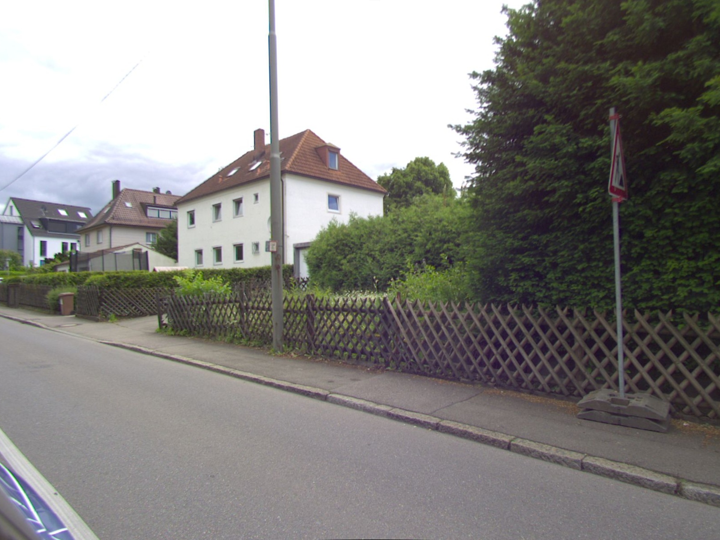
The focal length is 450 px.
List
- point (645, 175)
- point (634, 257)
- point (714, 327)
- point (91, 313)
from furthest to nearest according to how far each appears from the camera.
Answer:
point (91, 313) → point (634, 257) → point (645, 175) → point (714, 327)

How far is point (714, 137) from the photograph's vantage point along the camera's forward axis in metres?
3.83

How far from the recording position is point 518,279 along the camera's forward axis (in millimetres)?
5618

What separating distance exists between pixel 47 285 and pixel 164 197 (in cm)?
3324

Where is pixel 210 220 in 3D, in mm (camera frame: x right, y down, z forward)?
(-10169, -3264, 31074)

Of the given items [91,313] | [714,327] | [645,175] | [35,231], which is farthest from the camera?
[35,231]

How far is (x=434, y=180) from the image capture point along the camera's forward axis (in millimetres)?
51833

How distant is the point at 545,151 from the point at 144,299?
15.9 meters

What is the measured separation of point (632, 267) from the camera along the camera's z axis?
488cm

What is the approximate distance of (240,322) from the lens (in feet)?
34.1

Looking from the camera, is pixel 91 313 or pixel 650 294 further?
pixel 91 313

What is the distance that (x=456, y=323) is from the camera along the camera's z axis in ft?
22.9

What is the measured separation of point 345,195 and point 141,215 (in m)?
29.4

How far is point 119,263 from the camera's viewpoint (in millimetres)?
34490

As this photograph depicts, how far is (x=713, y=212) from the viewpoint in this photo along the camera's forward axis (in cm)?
409

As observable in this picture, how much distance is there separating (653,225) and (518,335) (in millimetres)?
1859

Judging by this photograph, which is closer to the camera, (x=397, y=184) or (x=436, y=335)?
(x=436, y=335)

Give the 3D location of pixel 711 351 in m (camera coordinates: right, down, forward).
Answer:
(3.49, 0.79, 4.32)

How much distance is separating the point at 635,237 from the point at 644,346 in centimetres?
109

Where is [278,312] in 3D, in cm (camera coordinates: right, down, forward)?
(-151, 76, 846)

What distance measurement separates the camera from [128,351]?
998 centimetres

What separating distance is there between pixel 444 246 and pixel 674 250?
21.8ft

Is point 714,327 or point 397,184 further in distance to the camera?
point 397,184
